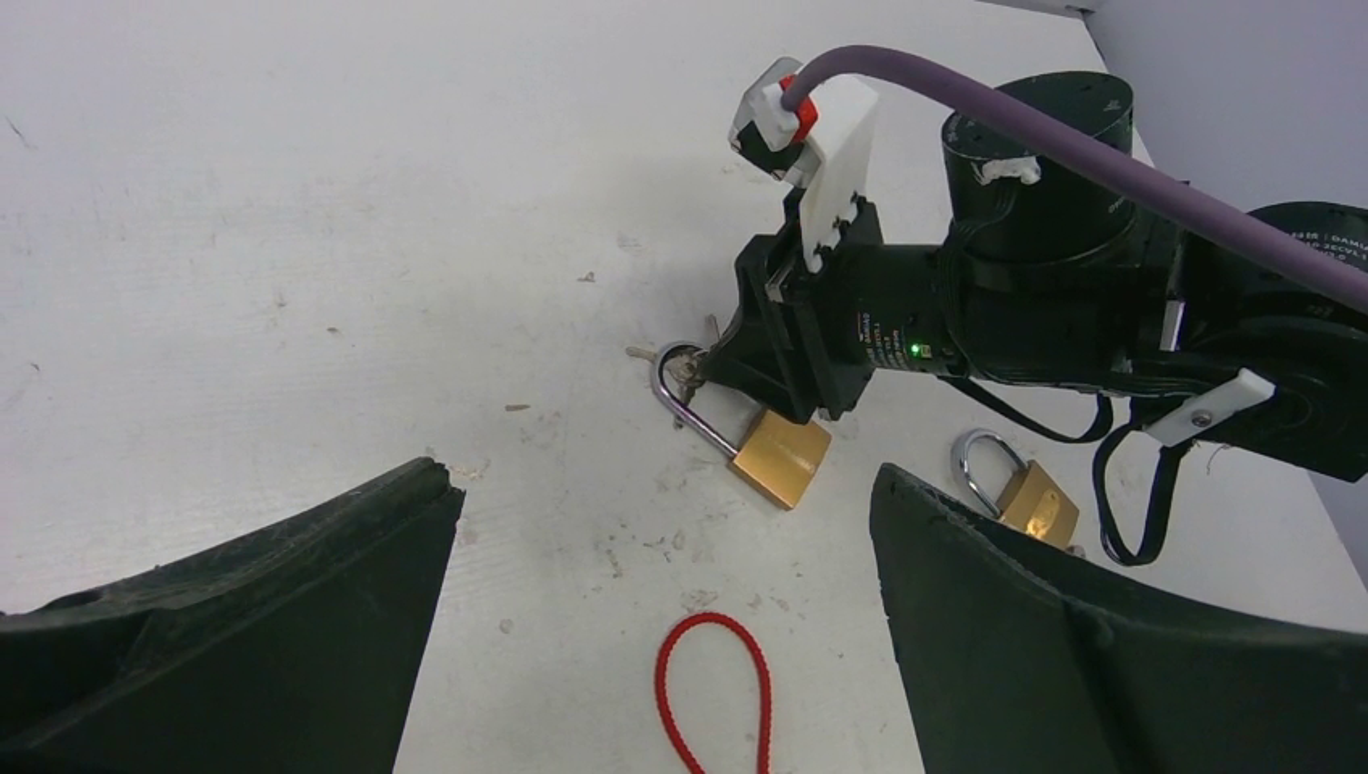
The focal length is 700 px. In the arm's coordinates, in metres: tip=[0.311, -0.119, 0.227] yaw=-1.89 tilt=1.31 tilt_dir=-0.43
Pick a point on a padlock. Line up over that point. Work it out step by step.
Padlock: at (1033, 507)
Where the gripper would land: (490, 592)
Error right in the picture ≈ 0.349 m
Error up in the picture ≈ 0.075 m
Picture right, in the arm's axes = (cos(yaw), sin(yaw)) = (cos(-1.89), sin(-1.89)) = (-0.314, -0.949)
Picture up, in the arm's axes = (-sin(yaw), cos(yaw)) = (0.949, -0.314)
Move = error right · picture right + error up · picture up = 0.349 · (-0.314, -0.949) + 0.075 · (0.949, -0.314) = (-0.038, -0.355) m
New position = tip + move = (0.311, -0.119) + (-0.038, -0.355) = (0.273, -0.474) m
Length of the move = √((-0.038)² + (-0.355)²) = 0.357 m
Already lined up (within 0.02 m)? 0.357 ≥ 0.02, so no
